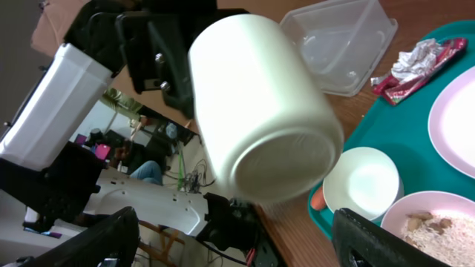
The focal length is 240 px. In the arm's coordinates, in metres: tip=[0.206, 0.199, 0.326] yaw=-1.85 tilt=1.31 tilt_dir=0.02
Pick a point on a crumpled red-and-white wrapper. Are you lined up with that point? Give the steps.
Crumpled red-and-white wrapper: pixel (419, 67)
Going straight down, the gripper lands: below the picture
Offset right in the picture ~ 0.108 m
Offset up in the picture ~ 0.305 m
Picture right, in the arm's axes = (cos(yaw), sin(yaw)) = (cos(-1.85), sin(-1.85)) = (-0.276, -0.961)
Picture up, in the arm's axes = (-sin(yaw), cos(yaw)) = (0.961, -0.276)
Move = offset right * picture right + offset up * picture up = 0.108 * (-0.276, -0.961) + 0.305 * (0.961, -0.276) = (0.263, -0.188) m
New position = tip + move = (0.206, 0.199) + (0.263, -0.188) = (0.469, 0.011) m
Length of the move = sqrt(0.263**2 + (-0.188)**2) = 0.323 m
Lined up (within 0.02 m)? 0.323 >= 0.02, so no
